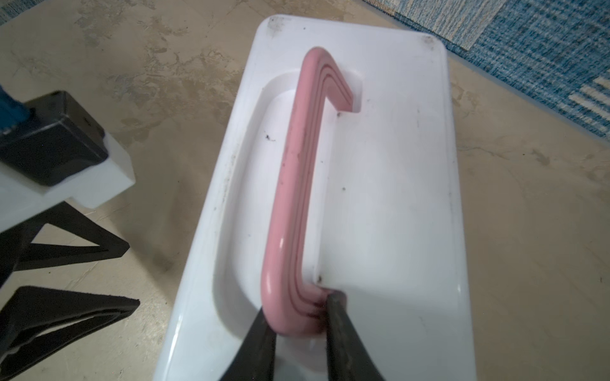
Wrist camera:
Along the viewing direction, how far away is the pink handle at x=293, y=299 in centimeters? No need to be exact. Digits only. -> 8
